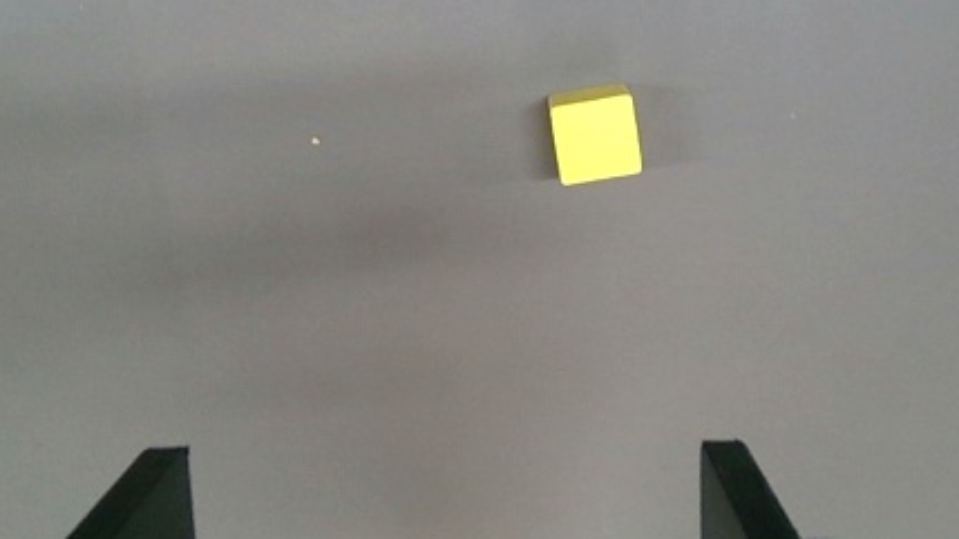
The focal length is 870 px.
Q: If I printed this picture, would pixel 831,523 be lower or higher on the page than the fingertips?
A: Lower
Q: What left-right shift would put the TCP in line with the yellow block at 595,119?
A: 69 mm to the right
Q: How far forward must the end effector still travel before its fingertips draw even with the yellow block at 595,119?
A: Approx. 362 mm
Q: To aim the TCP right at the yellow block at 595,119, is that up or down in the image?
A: Up
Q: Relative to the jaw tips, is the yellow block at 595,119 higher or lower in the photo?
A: Higher
